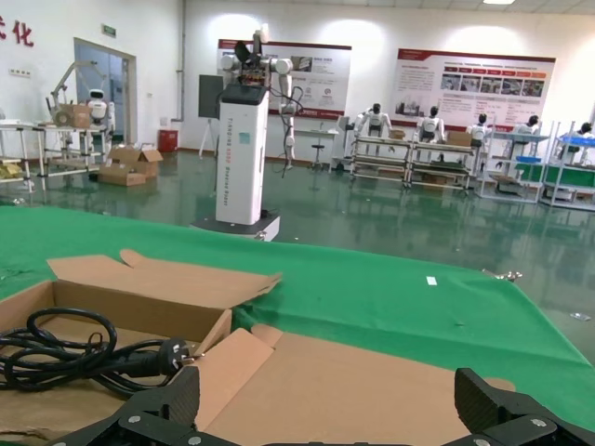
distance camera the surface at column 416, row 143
approx. 5.67 meters
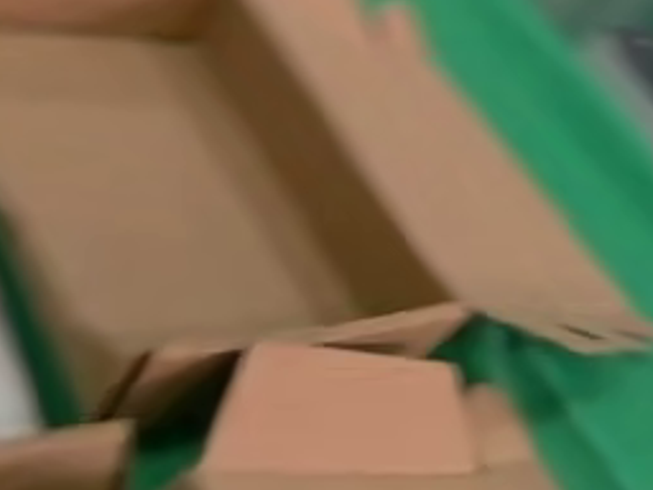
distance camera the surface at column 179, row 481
approx. 0.35 meters
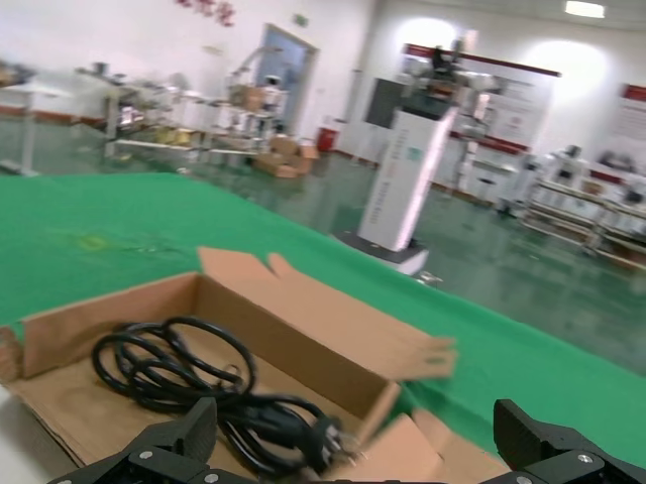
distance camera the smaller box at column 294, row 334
approx. 0.39 meters
